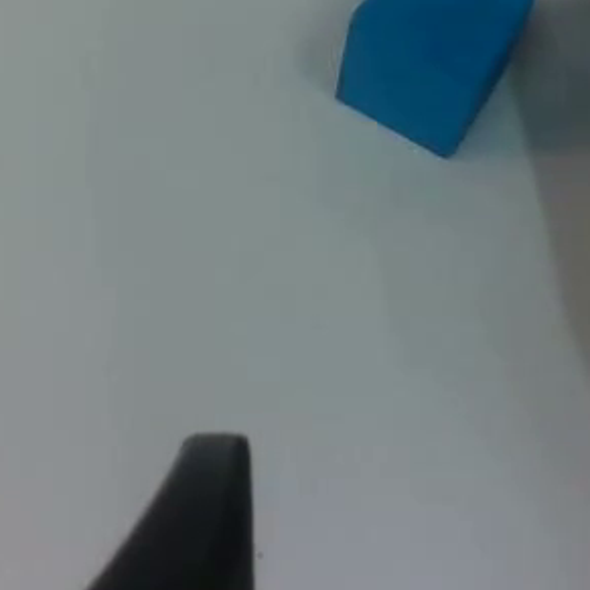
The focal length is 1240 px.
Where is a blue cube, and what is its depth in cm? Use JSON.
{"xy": [438, 23], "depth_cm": 41.9}
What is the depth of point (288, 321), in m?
0.414
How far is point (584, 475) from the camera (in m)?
0.395
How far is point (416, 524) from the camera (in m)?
0.384
